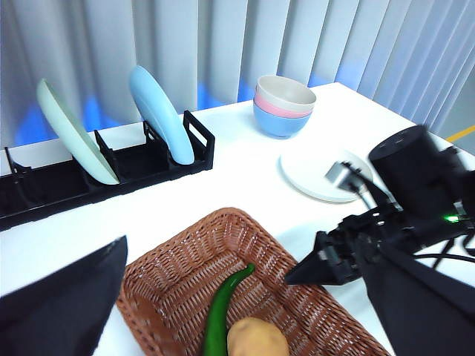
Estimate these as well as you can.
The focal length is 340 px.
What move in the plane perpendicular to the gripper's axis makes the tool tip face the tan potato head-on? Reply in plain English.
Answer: I'd say 1.1 cm to the right and 22.1 cm down.
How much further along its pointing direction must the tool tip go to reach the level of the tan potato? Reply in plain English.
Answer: 17.1 cm more.
